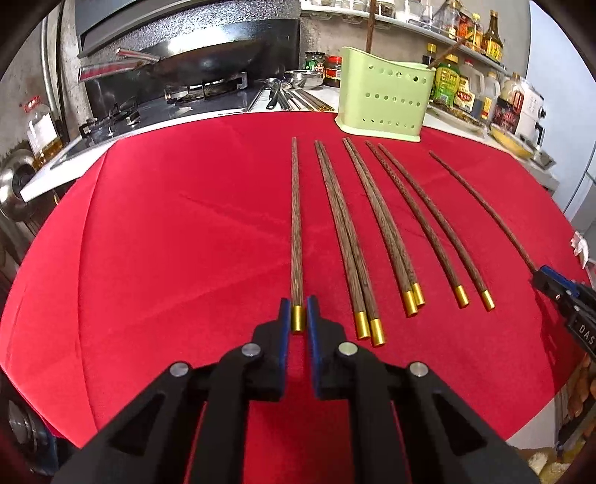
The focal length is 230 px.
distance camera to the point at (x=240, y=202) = 197 millimetres.
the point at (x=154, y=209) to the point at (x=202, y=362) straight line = 160 millimetres.
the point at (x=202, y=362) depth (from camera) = 111 millimetres.
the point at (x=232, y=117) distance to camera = 354 millimetres.
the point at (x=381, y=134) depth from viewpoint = 304 millimetres.
